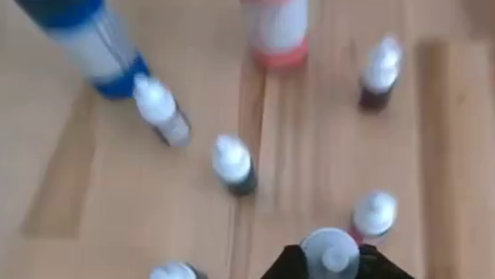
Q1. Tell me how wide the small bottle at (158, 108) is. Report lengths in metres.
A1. Approximately 0.017m

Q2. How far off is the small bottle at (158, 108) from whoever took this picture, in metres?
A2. Approximately 0.195m

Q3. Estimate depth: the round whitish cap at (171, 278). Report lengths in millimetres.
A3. Approximately 163mm

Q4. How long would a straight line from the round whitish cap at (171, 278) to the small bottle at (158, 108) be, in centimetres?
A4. Approximately 8.4cm

